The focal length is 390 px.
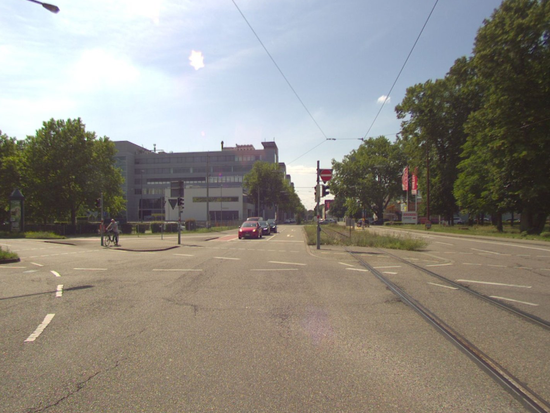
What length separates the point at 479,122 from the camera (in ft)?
129

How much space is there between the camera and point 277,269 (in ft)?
38.2

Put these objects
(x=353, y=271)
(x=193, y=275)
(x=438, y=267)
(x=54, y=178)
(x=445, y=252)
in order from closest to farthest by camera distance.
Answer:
1. (x=193, y=275)
2. (x=353, y=271)
3. (x=438, y=267)
4. (x=445, y=252)
5. (x=54, y=178)

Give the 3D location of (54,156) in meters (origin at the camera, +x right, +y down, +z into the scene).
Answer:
(-28.95, -6.41, 48.29)

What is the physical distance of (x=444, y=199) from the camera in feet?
211

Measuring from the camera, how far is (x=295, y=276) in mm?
10357

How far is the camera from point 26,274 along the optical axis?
10618 millimetres

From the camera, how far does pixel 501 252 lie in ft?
59.8

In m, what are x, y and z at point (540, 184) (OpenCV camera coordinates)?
(23.54, -1.88, 37.23)

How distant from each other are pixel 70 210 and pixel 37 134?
526 inches

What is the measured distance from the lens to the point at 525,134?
1519 inches

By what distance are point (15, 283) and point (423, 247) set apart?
17.6 m

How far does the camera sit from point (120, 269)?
11.8 metres

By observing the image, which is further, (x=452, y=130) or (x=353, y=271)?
(x=452, y=130)

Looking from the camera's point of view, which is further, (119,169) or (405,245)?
(119,169)

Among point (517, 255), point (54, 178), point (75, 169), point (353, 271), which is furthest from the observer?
point (54, 178)

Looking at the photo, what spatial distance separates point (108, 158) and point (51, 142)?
25.3 feet

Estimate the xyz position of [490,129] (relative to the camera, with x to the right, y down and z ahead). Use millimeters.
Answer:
(21393, -7426, 41312)

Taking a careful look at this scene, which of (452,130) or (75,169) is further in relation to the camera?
(452,130)

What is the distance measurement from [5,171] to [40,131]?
9.31 m

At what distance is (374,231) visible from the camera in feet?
80.8

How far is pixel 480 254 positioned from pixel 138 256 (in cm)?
1516

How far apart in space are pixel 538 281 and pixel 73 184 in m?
51.6
